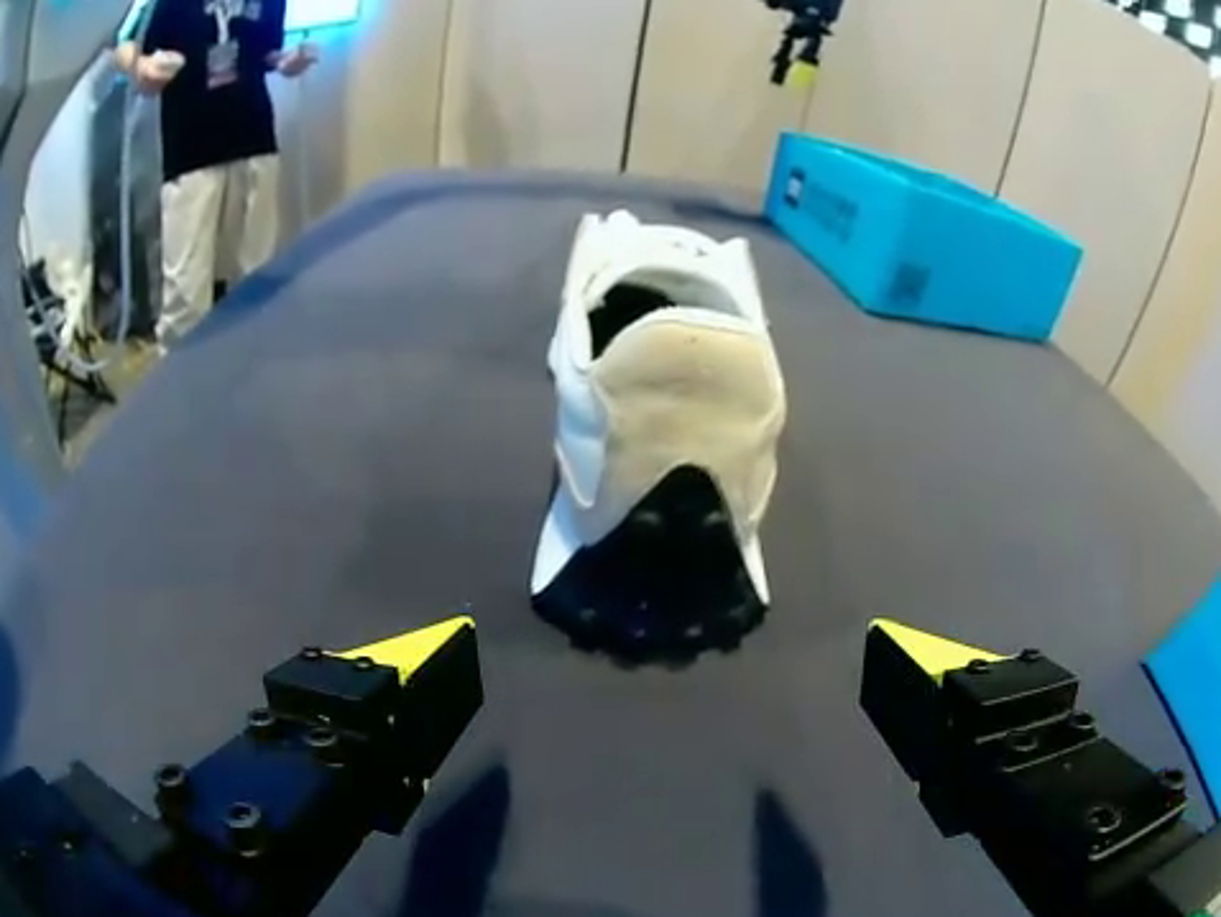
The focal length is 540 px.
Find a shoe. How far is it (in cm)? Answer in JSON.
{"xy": [665, 369], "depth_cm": 14.4}
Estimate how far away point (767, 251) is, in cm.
61.8
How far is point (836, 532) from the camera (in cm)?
25.9
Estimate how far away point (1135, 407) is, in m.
1.791
